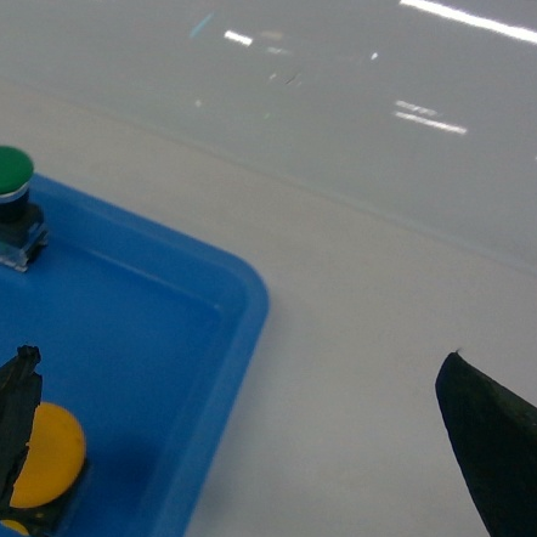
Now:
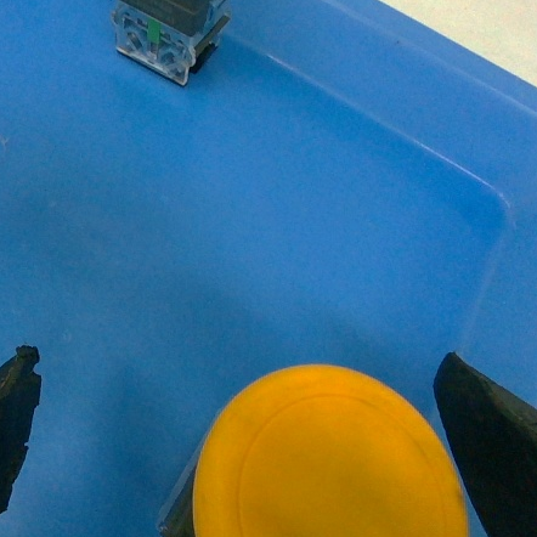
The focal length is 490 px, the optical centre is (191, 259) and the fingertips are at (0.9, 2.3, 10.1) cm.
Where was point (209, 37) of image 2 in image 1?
[35, 244]
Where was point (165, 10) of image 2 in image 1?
[4, 237]
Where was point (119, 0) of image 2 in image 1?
out of view
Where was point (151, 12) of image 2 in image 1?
out of view
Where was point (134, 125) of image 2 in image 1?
out of view
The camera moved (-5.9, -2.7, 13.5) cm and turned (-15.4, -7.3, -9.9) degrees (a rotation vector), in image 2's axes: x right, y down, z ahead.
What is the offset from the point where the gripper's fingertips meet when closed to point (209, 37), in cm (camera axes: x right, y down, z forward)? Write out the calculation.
Match in image 1: (35, 244)
Lens distortion: small
Without the rotation = (35, 244) rotated by (15.4, 7.3, 9.9) degrees = (112, 89)
Parallax in x = 112 - 209 = -97 px
Pixels from centre = 112 - 191 = -79 px
Depth = (focal length * move right - pixels from centre * move ahead) / parallax = (490 * (-5.9) - (-79) * 13.5) / (-97) = (-2891 - (-1066.5)) / (-97) = -1824.5 / (-97) = 18.8 cm
Right of the camera = (x - centre x) * depth / focal length = (209 - 191) * 18.8 / 490 = 0.7 cm
Down from the camera = (y - centre y) * depth / focal length = (37 - 259) * 18.8 / 490 = -8.5 cm
From the fingertips = (right, down, depth) - fingertips = (0.7, -8.5, 18.8) - (0.9, 2.3, 10.1) = (-0.2, -10.8, 8.7) cm
Between the fingers? no
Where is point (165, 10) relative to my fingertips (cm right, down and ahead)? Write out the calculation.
Match in image 1: (4, 237)
Lens distortion: small
Without the rotation = (4, 237) rotated by (15.4, 7.3, 9.9) degrees = (82, 76)
Parallax in x = 82 - 165 = -83 px
Pixels from centre = 82 - 191 = -109 px
Depth = (focal length * move right - pixels from centre * move ahead) / parallax = (490 * (-5.9) - (-109) * 13.5) / (-83) = (-2891 - (-1471.5)) / (-83) = -1419.5 / (-83) = 17.1 cm
Right of the camera = (x - centre x) * depth / focal length = (165 - 191) * 17.1 / 490 = -0.9 cm
Down from the camera = (y - centre y) * depth / focal length = (10 - 259) * 17.1 / 490 = -8.7 cm
From the fingertips = (right, down, depth) - fingertips = (-0.9, -8.7, 17.1) - (0.9, 2.3, 10.1) = (-1.8, -11.0, 7.0) cm
Between the fingers? no
